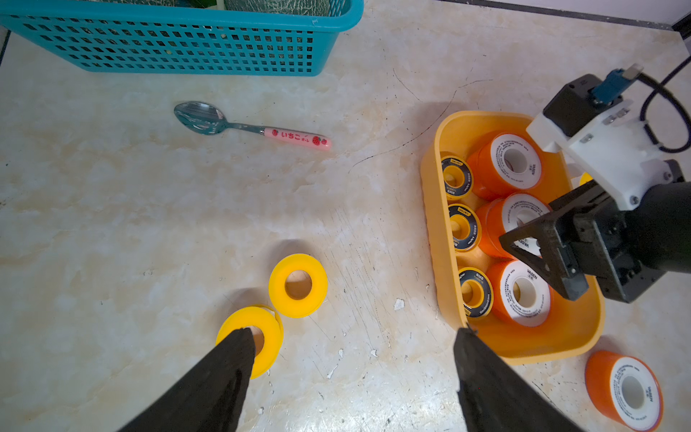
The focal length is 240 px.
Q: After a 10 inches push forward along its pointing axis, is the end effector still shy of the plain yellow spool located at column 296, row 308? (yes/no)
A: No.
Q: Please estimate the fingertips' distance from the spoon. [inches] No need to be exact. Leave out the unit.
A: 11
Q: What's the lateral misalignment of the orange-rimmed sealing tape spool located at column 505, row 164 relative to the jaws? [inches] No need to be exact. Leave out the unit. Positive means right.
A: 7
Q: What's the along-axis gap between the gripper tips and the orange-rimmed sealing tape spool located at column 505, row 164? [inches] No need to be exact. Leave out the unit.
A: 8
Q: The plain yellow spool located at column 296, row 308 sits on which side of the fingers, left or right?
A: left
